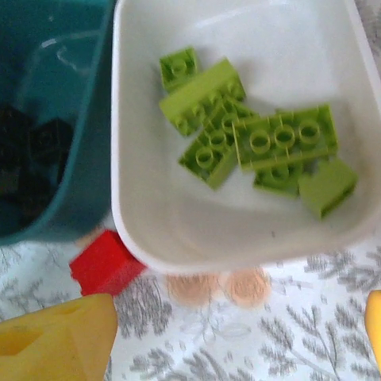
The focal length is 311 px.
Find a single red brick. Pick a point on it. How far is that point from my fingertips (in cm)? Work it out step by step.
Where the fingertips would meet: at (241, 308), depth ≈ 9.3 cm
Single red brick: at (106, 263), depth ≈ 21.3 cm
Forward = object depth - fingertip depth = 21.3 - 9.3 = 12.0 cm
Right of the fingertips ≈ -9.1 cm
Down from the fingertips ≈ 1.5 cm
Distance = √(forward² + right² + down²) = √(12.0² + (-9.1)² + 1.5²) = 15.1 cm
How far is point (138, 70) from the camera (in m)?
0.240
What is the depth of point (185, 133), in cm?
24.8
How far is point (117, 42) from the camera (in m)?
0.224
